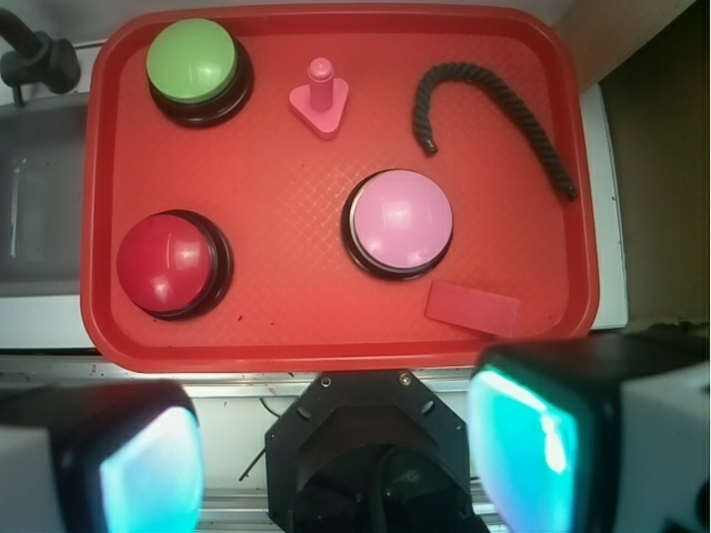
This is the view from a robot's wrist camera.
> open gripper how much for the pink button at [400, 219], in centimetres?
7.5 cm
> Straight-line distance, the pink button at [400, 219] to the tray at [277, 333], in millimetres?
131 mm
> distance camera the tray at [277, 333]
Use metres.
0.292 m
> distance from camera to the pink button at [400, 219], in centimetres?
26.8 cm
